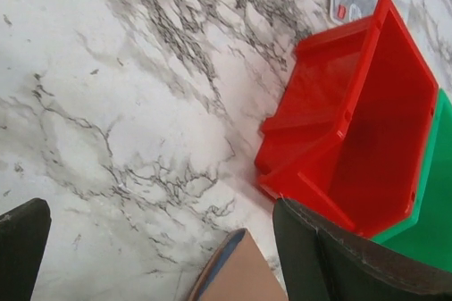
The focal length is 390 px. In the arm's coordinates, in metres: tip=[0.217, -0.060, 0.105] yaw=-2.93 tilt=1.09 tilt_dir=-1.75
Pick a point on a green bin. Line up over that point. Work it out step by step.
Green bin: pixel (426, 238)
Going straight down, the gripper lands at: (70, 202)
Error right in the image ≈ 0.353 m
Error up in the image ≈ -0.042 m
Image right, in the arm's axes = (cos(yaw), sin(yaw)) = (cos(-2.93), sin(-2.93)) = (-0.978, -0.210)
Image up, in the arm's axes = (-sin(yaw), cos(yaw)) = (0.210, -0.978)
Move = error right × image right + error up × image up = 0.353 × (-0.978, -0.210) + (-0.042) × (0.210, -0.978) = (-0.354, -0.033) m
New position = tip + move = (0.217, -0.060) + (-0.354, -0.033) = (-0.137, -0.093) m
Length of the move = √((-0.354)² + (-0.033)²) = 0.356 m
Lined up already (within 0.02 m)? 0.356 ≥ 0.02, so no
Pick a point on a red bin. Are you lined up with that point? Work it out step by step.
Red bin: pixel (331, 120)
Going straight down, the gripper lands at: (70, 202)
Error right in the image ≈ 0.156 m
Error up in the image ≈ 0.054 m
Image right, in the arm's axes = (cos(yaw), sin(yaw)) = (cos(-2.93), sin(-2.93)) = (-0.978, -0.210)
Image up, in the arm's axes = (-sin(yaw), cos(yaw)) = (0.210, -0.978)
Move = error right × image right + error up × image up = 0.156 × (-0.978, -0.210) + 0.054 × (0.210, -0.978) = (-0.141, -0.086) m
New position = tip + move = (0.217, -0.060) + (-0.141, -0.086) = (0.076, -0.146) m
Length of the move = √((-0.141)² + (-0.086)²) = 0.165 m
Lined up (within 0.02 m)? 0.165 ≥ 0.02, so no
